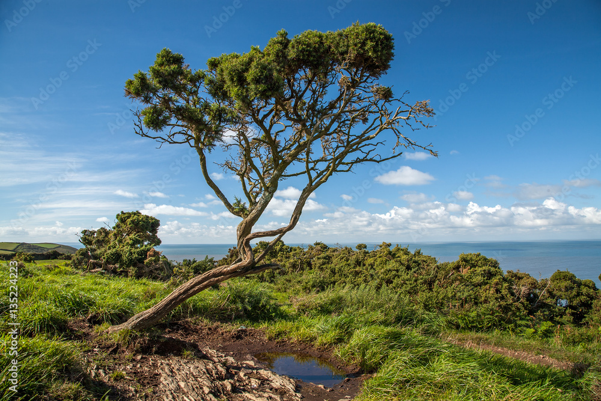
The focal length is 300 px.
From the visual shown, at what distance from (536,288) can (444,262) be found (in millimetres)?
2586

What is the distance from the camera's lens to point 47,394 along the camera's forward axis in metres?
3.01

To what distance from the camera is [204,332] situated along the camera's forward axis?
21.9 feet

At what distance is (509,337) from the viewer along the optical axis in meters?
7.69

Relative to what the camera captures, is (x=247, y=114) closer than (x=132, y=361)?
No

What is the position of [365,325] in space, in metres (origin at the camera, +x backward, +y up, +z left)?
(-6.59, -2.71, -1.42)

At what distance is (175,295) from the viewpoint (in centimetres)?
527

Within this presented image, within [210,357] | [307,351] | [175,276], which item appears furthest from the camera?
[175,276]

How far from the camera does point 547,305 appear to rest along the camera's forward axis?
880 cm

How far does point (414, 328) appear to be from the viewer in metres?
6.89

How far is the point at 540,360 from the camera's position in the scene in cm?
627

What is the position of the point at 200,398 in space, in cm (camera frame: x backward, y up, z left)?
(-380, -248, 125)

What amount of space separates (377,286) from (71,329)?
26.0ft

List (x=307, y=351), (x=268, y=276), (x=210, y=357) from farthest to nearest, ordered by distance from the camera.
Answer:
(x=268, y=276) → (x=307, y=351) → (x=210, y=357)

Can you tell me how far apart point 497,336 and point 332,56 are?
7.67m

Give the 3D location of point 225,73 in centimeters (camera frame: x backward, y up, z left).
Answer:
(-498, 208, 123)

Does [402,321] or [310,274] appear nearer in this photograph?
[402,321]

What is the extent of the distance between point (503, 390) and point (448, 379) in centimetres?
63

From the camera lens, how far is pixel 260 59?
15.9 ft

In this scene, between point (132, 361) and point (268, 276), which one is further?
point (268, 276)

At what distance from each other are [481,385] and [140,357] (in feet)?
15.4

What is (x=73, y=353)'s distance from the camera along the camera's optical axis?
3.70m

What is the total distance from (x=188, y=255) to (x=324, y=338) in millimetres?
50053
